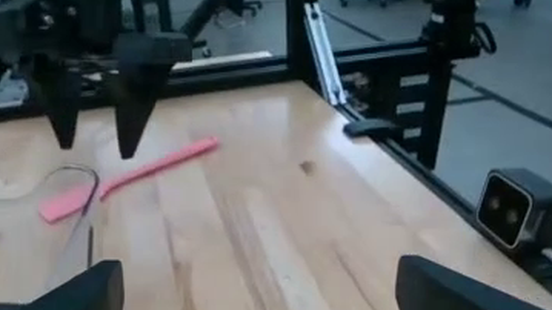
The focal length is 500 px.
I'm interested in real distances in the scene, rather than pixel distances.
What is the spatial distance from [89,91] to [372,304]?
0.501 meters

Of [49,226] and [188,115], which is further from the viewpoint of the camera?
[188,115]

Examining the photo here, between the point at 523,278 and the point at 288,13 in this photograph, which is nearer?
the point at 523,278

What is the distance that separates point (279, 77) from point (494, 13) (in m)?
4.407

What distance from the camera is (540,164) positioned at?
2177 millimetres

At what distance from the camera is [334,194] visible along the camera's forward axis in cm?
44.2

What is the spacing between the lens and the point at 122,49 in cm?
34.1

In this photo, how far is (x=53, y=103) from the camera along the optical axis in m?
0.411

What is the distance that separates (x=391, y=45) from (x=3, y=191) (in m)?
0.585

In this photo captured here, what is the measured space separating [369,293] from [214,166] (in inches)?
8.75

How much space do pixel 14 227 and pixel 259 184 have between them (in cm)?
21.9

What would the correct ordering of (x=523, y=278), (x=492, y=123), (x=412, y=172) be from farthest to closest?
(x=492, y=123) → (x=412, y=172) → (x=523, y=278)

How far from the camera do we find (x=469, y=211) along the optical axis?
0.416 m

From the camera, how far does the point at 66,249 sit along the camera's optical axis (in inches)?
14.61

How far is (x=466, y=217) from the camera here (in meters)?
0.406

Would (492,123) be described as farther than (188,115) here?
Yes

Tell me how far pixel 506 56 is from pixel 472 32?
2990mm

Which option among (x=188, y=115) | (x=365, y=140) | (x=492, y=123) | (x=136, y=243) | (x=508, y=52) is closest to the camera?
(x=136, y=243)

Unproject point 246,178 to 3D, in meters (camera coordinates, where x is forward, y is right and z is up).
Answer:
(0.471, -0.029, -0.023)

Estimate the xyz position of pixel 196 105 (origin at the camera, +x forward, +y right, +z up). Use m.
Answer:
(0.653, -0.107, 0.065)

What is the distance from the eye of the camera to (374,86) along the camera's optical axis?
76.2 cm

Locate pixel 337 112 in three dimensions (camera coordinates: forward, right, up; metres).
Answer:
(0.613, 0.070, 0.049)

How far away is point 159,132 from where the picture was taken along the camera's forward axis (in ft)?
1.893
